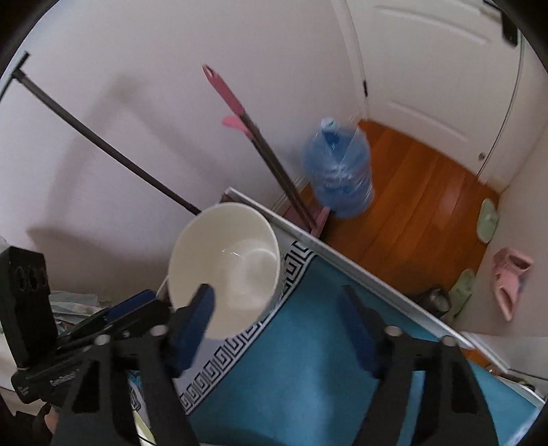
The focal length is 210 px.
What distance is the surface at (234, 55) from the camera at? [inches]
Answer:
17.9in
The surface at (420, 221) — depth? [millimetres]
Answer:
775mm
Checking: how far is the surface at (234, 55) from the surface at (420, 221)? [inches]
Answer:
37.9in
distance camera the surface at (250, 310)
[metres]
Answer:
0.180m
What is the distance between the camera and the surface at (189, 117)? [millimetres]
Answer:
499mm
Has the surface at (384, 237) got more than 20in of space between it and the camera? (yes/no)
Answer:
yes
